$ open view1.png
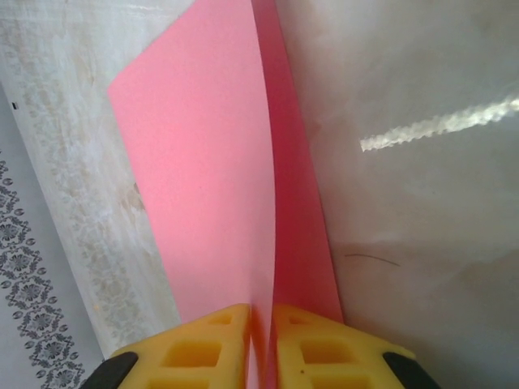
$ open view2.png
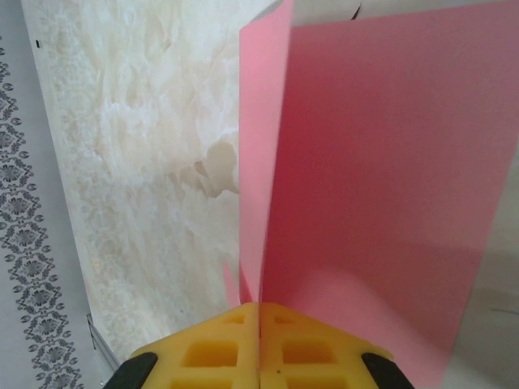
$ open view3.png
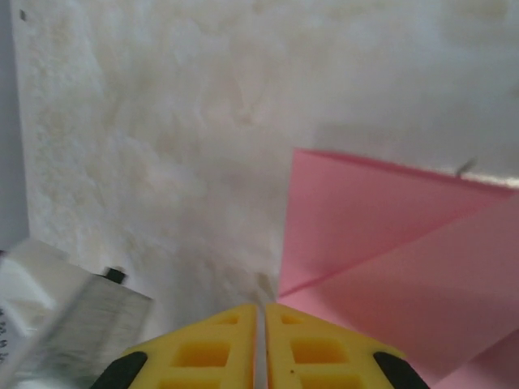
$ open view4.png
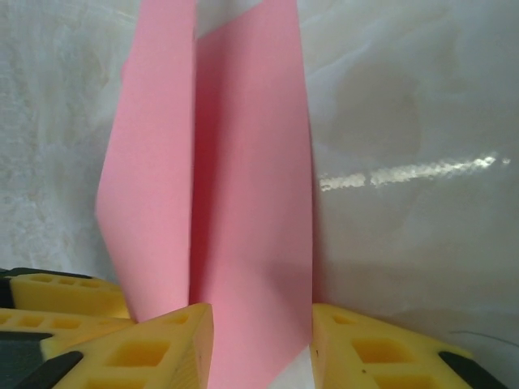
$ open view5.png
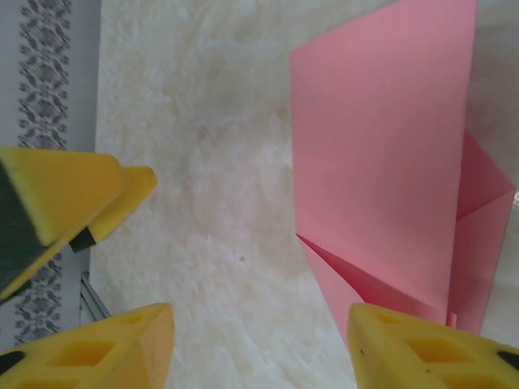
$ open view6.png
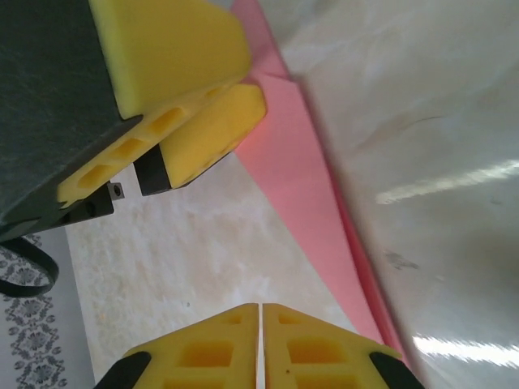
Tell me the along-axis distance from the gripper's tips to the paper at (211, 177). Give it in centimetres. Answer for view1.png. 2.6
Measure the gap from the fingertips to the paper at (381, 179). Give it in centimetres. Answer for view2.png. 5.3
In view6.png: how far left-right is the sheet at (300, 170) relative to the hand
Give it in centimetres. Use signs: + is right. 1.8
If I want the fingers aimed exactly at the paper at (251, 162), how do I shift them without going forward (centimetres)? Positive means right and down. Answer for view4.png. -0.3, -3.8
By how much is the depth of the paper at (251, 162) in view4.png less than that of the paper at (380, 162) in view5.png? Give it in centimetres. 3.3
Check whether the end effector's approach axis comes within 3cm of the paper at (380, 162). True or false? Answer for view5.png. false
